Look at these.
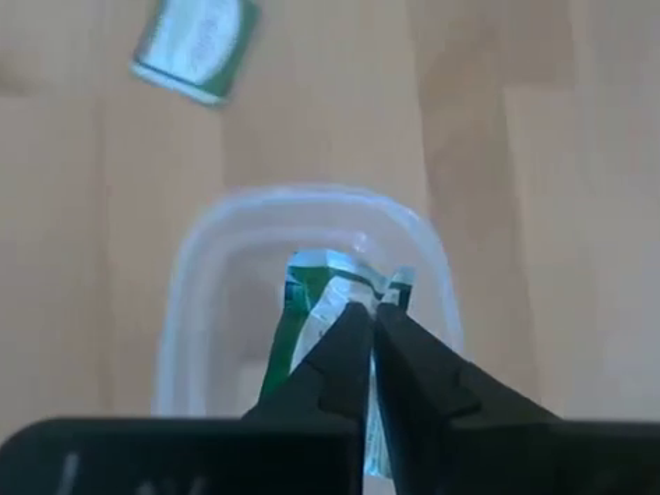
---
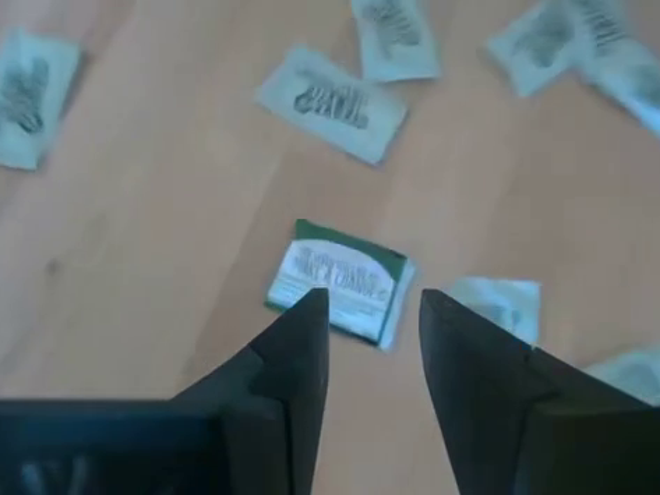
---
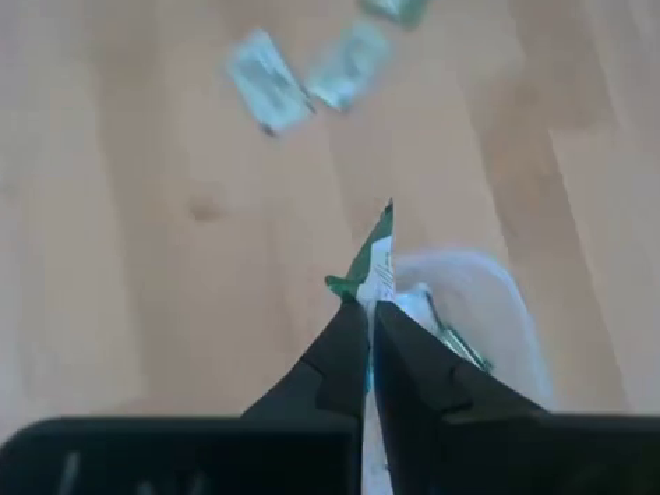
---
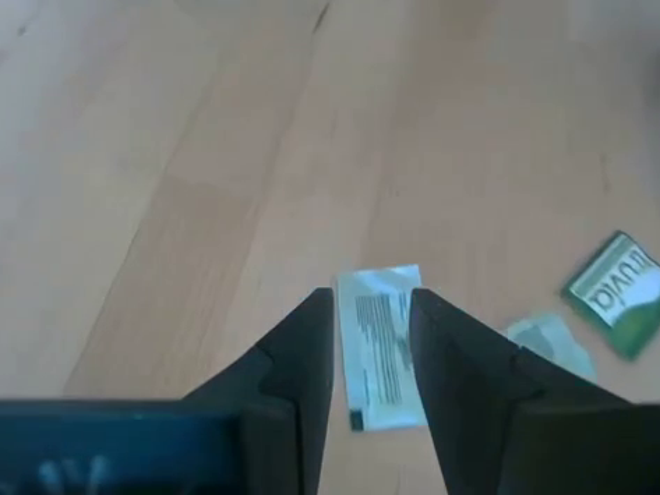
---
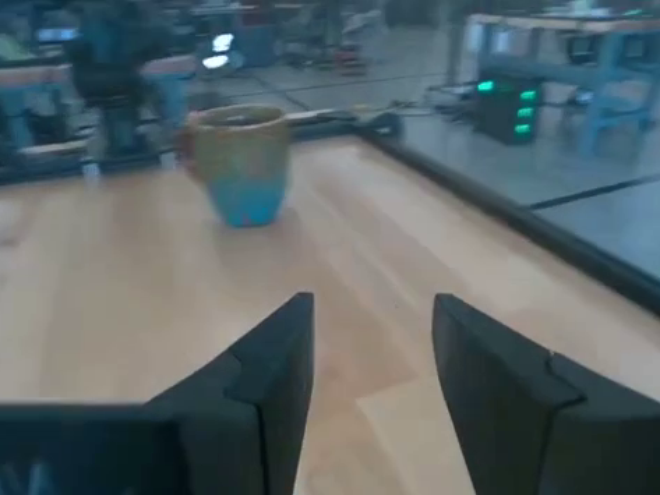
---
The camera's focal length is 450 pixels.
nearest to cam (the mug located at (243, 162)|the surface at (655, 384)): The surface at (655, 384).
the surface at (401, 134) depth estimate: 77.3cm.
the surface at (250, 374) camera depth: 6.5cm.
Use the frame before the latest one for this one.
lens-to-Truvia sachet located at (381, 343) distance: 17.7cm.
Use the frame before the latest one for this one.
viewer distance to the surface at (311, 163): 21.1cm.
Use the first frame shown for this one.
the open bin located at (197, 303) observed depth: 18.5cm.
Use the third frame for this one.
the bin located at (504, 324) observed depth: 27.7cm.
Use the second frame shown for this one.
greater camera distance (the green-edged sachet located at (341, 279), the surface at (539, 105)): The surface at (539, 105).
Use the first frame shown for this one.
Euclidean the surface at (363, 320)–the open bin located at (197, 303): 11.7cm.
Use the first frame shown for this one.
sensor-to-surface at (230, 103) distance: 19.6cm.
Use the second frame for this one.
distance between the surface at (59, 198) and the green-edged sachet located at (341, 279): 12.0cm.
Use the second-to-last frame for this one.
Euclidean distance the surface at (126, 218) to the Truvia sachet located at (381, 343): 11.7cm.
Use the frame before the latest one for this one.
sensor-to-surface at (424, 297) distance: 10.0cm.
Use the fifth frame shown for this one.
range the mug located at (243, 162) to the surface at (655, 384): 36.8cm.
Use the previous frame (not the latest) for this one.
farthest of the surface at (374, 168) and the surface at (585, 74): The surface at (585, 74).
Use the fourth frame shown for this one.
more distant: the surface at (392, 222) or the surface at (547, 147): The surface at (547, 147).
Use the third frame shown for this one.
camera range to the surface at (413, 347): 7.8cm.
